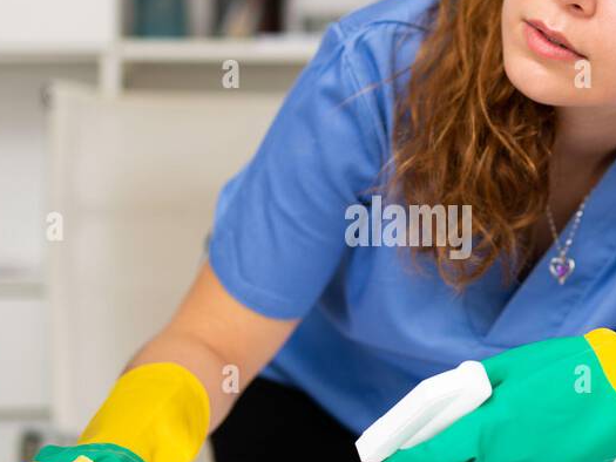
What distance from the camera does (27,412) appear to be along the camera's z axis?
2.60 meters

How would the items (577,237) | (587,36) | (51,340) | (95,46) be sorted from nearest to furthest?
(587,36), (577,237), (51,340), (95,46)

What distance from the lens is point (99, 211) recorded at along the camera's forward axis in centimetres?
181

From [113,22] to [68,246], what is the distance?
90 cm

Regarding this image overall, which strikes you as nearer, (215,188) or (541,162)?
(541,162)

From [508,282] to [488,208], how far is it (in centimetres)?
10

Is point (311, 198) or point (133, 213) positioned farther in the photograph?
point (133, 213)

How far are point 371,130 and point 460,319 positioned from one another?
194 millimetres

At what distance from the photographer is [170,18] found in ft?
8.83

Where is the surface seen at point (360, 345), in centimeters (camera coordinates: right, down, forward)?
(5, 11, 143)

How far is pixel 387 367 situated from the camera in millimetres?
1420

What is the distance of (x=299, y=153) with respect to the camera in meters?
1.22

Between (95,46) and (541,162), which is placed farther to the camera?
(95,46)

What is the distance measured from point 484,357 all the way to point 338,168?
224mm

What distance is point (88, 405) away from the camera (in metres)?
1.80

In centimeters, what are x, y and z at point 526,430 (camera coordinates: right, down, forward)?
(13, 12, 89)

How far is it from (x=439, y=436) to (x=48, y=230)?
96cm

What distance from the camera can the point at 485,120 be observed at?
1203 mm

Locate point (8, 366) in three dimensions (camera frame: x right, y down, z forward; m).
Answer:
(-0.52, 0.23, 2.59)

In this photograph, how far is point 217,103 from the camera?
1.85 m

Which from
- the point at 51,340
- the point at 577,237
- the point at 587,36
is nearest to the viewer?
the point at 587,36

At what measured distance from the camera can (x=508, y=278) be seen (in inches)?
50.9

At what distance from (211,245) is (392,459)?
0.40 meters
